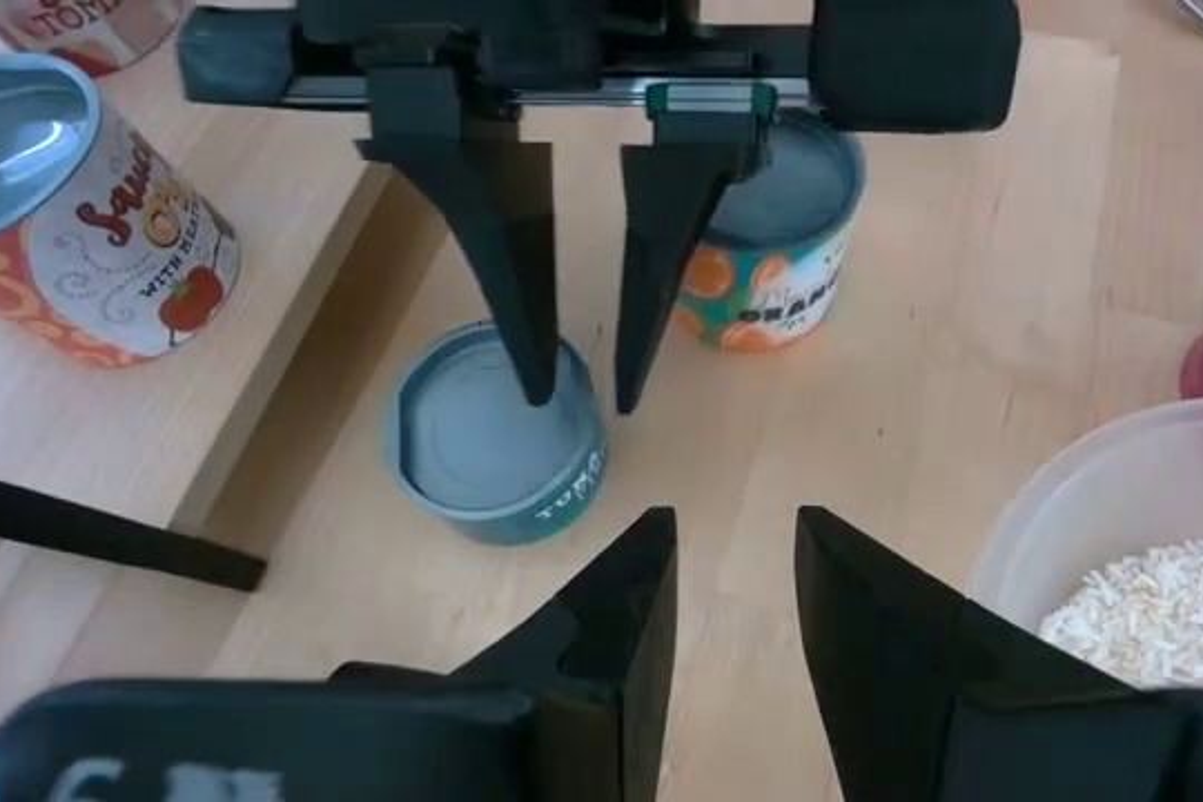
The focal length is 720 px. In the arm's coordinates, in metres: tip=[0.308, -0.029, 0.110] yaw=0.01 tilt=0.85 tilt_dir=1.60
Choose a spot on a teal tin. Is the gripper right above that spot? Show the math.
Teal tin: at (497, 457)
Going straight down, the gripper lands at: (711, 662)
Offset right in the picture ≈ -0.061 m
Offset up in the picture ≈ 0.054 m
Picture right, in the arm's axes = (cos(yaw), sin(yaw)) = (cos(0.01), sin(0.01)) = (1.000, 0.010)
Picture up, in the arm's axes = (-sin(yaw), cos(yaw)) = (-0.010, 1.000)
Move = offset right · picture right + offset up · picture up = -0.061 · (1.000, 0.010) + 0.054 · (-0.010, 1.000) = (-0.062, 0.053) m
New position = tip + move = (0.308, -0.029) + (-0.062, 0.053) = (0.246, 0.024) m
Distance to move = √((-0.062)² + 0.053²) = 0.082 m
Lined up (within 0.02 m)? 0.082 ≥ 0.02, so no
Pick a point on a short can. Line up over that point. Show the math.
Short can: at (92, 248)
Going straight down, the gripper lands at: (711, 662)
Offset right in the picture ≈ -0.156 m
Offset up in the picture ≈ 0.087 m
Picture right, in the arm's axes = (cos(yaw), sin(yaw)) = (cos(0.01), sin(0.01)) = (1.000, 0.010)
Picture up, in the arm's axes = (-sin(yaw), cos(yaw)) = (-0.010, 1.000)
Move = offset right · picture right + offset up · picture up = -0.156 · (1.000, 0.010) + 0.087 · (-0.010, 1.000) = (-0.157, 0.085) m
New position = tip + move = (0.308, -0.029) + (-0.157, 0.085) = (0.151, 0.056) m
Distance to move = √((-0.157)² + 0.085²) = 0.179 m
Lined up to begin with (within 0.02 m)? 0.179 ≥ 0.02, so no
